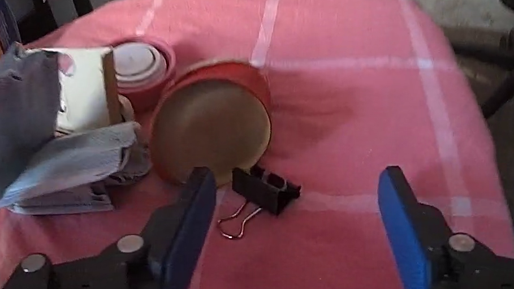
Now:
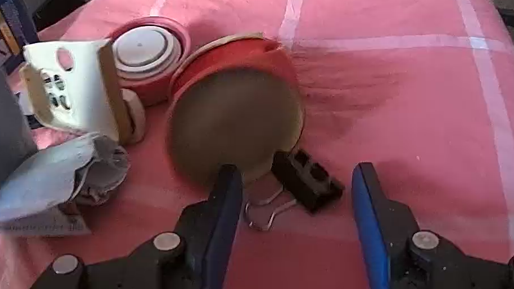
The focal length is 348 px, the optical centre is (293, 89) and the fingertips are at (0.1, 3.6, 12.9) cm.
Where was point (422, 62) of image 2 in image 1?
[375, 79]
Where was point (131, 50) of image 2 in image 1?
[123, 62]
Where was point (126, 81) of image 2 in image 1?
[120, 88]
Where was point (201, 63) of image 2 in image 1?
[190, 75]
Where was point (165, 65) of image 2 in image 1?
[153, 78]
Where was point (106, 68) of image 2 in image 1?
[107, 73]
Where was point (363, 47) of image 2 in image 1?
[325, 68]
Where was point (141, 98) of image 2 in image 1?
[132, 104]
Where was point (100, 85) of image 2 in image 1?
[101, 88]
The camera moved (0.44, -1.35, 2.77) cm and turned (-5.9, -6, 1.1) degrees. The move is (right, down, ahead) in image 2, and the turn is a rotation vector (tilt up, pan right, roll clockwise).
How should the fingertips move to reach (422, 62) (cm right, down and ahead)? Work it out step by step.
Match in image 1: (375, 79)
Lens distortion: small
With the camera's turn undone = (375, 79) rotated by (5.9, 6, -1.1) degrees = (415, 40)
Shift in y = 40 - 62 = -22 px
Pixels from centre = 40 - 89 = -49 px
Depth = (focal length * move down - pixels from centre * move ahead) / shift = (348 * (-1.35) - (-49) * 2.77) / (-22) = (-469.8 - (-135.73)) / (-22) = -334.07 / (-22) = 15.2 cm
Right of the camera ≈ 5.9 cm
Down from the camera ≈ -1.2 cm
Offset = (right, down, depth) - fingertips = (5.9, -1.2, 15.2) - (0.1, 3.6, 12.9) = (5.8, -4.8, 2.3) cm
Between the fingers? no
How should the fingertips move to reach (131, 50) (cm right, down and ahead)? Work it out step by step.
Match in image 1: (123, 62)
Lens distortion: too large to triangulate
Depth by eye ≈ 18.2 cm
Right of the camera ≈ -9.2 cm
Down from the camera ≈ -2.2 cm
Offset = (right, down, depth) - fingertips = (-9.2, -2.2, 18.2) - (0.1, 3.6, 12.9) = (-9.3, -5.8, 5.3) cm
Between the fingers? no
